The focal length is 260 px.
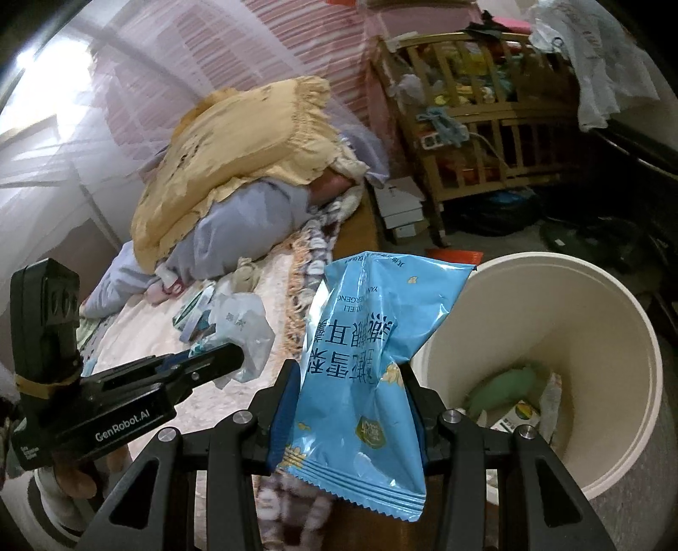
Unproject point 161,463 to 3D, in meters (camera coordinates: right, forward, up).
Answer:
(-0.051, 0.051, -0.046)

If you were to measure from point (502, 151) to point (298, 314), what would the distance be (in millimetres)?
927

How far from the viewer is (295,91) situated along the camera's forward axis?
445mm

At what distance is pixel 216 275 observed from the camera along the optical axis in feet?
1.558

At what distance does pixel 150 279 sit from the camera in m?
0.678

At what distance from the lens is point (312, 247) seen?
0.398m

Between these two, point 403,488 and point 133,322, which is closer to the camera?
point 403,488

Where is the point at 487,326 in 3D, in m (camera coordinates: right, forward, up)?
(0.184, 0.295, -0.032)

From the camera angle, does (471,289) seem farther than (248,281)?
No

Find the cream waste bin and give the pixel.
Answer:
[614,321]

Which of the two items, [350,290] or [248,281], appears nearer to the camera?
[350,290]

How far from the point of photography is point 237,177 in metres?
0.419

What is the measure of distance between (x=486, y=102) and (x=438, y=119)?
203 millimetres

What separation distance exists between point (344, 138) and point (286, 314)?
0.464 metres

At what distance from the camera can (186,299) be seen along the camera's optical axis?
54.9 cm

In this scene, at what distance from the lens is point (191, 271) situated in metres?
0.566

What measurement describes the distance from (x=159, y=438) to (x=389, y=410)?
77 mm

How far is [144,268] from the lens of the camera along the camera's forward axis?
0.632 meters

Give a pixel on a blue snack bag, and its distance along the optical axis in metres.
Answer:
(373,360), 0.094 metres
